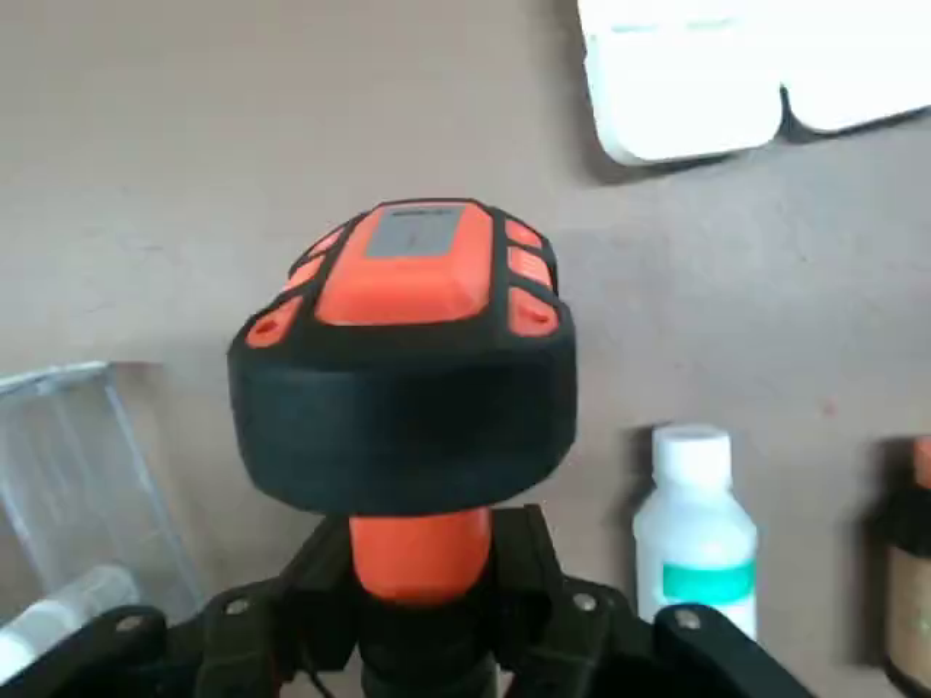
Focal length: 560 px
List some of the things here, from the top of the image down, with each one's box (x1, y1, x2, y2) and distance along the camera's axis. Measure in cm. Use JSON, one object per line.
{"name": "clear plastic container", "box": [0, 364, 204, 622], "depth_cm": 26.9}
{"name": "white plastic bottle", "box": [633, 425, 758, 638], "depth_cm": 20.5}
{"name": "white plastic bottle", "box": [0, 564, 140, 686], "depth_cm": 23.2}

